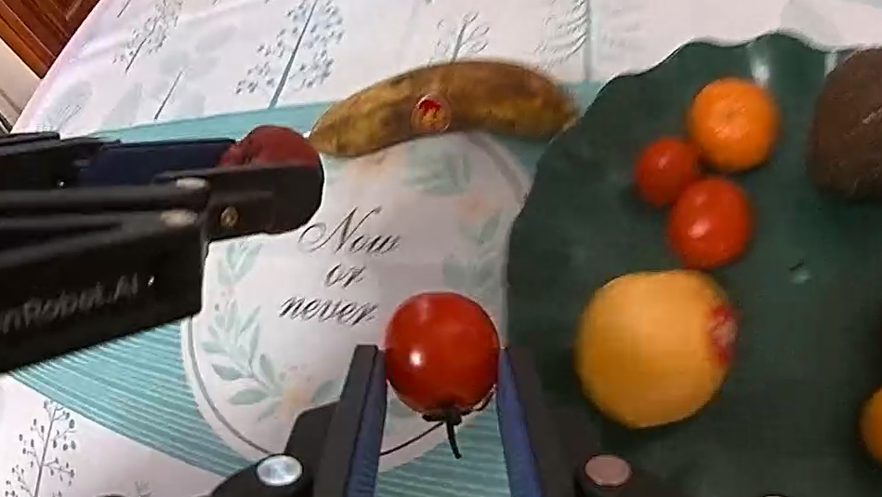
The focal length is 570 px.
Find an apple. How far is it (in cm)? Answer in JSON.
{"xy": [266, 146], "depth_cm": 18.1}
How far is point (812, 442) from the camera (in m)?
0.162
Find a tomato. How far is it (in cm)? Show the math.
Position in the image: (442, 350)
Edge pixels: (412, 409), (472, 300)
Size in the image = sqrt((472 - 412)^2 + (409 - 300)^2) = 124 px
True size ≈ 2.8 cm
Depth = focal length * true size / size in the image = 570 * 2.8 / 124 = 12.9 cm
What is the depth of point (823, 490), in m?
0.149
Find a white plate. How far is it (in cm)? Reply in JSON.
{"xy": [251, 365], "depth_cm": 26.9}
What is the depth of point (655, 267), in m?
0.220
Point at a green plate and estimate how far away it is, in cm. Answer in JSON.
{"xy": [809, 466], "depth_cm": 15.7}
